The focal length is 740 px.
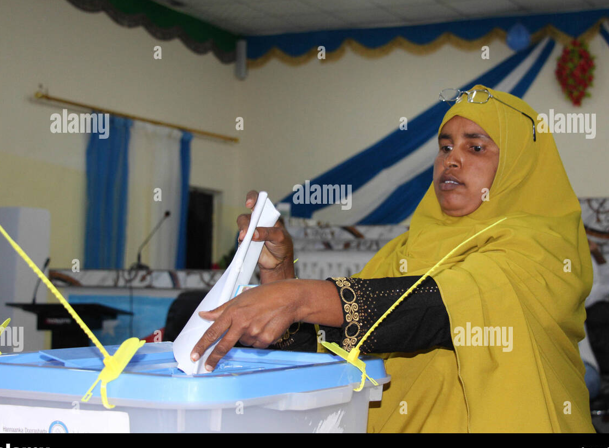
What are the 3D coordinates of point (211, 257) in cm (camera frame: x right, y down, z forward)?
(-93, 34, 740)

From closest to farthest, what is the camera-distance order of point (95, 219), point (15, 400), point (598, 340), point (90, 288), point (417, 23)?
point (15, 400)
point (598, 340)
point (90, 288)
point (95, 219)
point (417, 23)

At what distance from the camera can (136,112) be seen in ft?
21.5

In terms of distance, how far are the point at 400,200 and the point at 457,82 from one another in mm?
1264

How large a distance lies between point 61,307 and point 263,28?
447cm

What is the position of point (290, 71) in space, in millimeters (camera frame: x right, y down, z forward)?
(-149, -1608, 7764)

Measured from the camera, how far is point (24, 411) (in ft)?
2.37

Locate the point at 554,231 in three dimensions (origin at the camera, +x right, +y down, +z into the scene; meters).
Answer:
(0.38, 0.01, 1.12)

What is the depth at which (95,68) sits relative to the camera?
6.13 m

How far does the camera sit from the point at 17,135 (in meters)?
5.39

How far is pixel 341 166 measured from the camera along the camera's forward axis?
23.8ft

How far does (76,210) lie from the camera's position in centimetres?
590

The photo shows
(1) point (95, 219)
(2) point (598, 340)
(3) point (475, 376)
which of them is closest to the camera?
(3) point (475, 376)

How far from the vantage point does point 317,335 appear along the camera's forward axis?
1221 mm

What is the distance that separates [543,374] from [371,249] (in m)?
3.94

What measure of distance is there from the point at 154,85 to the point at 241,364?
6.21m

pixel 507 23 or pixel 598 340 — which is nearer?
pixel 598 340

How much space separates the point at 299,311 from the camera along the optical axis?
2.65ft

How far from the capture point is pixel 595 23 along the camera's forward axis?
6.43 metres

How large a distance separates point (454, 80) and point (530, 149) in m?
5.90

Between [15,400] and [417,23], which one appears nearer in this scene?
[15,400]

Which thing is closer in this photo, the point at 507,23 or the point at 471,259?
the point at 471,259

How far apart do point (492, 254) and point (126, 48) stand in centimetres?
598
